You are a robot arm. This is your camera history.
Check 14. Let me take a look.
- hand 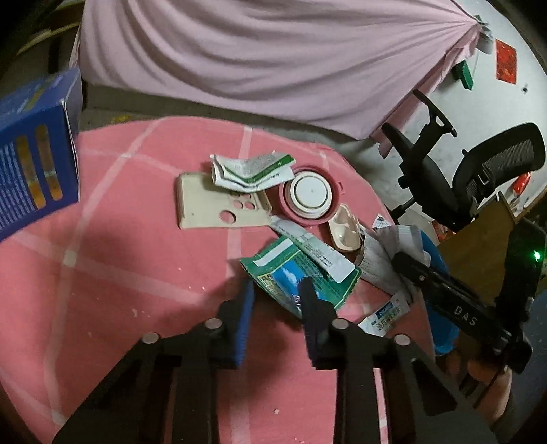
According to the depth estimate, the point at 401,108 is seventy-eight centimetres from the camera.
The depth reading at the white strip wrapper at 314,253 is sixteen centimetres.
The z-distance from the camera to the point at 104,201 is twelve centimetres.
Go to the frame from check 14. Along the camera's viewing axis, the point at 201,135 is twenty-one centimetres out.
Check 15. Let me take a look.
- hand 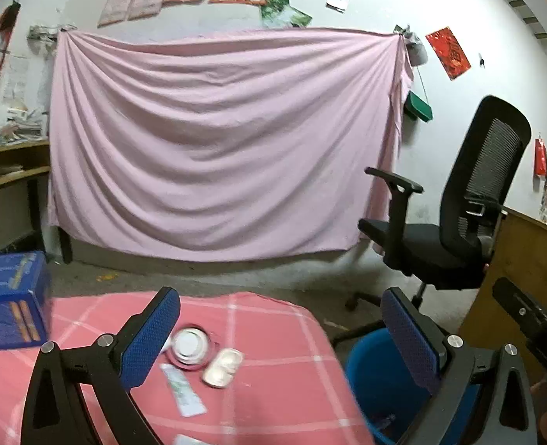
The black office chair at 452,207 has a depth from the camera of forty-eight centimetres.
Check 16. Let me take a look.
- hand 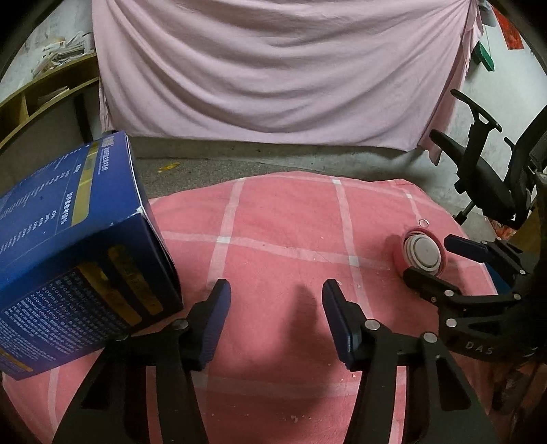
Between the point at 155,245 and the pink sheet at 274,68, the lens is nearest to the point at 155,245.
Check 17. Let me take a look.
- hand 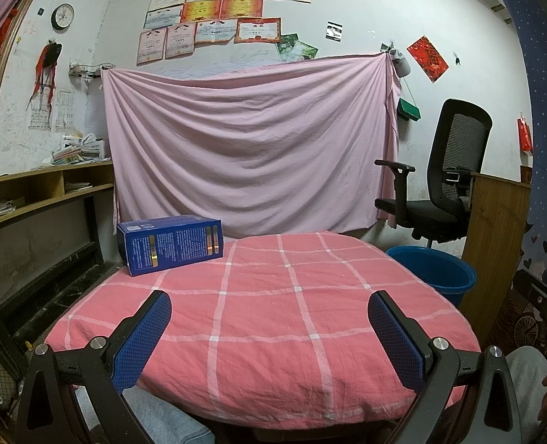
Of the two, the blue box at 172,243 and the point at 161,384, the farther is the blue box at 172,243.
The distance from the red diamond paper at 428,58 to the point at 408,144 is seventy-seven centimetres.
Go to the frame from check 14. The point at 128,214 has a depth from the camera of twelve centimetres.
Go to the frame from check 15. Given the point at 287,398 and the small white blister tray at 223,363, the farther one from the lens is the small white blister tray at 223,363.
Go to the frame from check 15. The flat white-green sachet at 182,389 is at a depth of eighteen centimetres.
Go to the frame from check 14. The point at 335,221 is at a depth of twenty-one centimetres.
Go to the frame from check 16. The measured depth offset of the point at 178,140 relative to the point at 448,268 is seventy-five centimetres.
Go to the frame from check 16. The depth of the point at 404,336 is seven centimetres.
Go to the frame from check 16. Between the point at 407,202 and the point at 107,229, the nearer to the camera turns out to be the point at 107,229.
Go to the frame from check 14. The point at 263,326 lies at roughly twelve centimetres from the camera.
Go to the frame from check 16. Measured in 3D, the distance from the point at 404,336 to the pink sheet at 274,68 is eighty-nine centimetres.
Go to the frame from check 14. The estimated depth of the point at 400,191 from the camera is one hundred thirty-five centimetres.
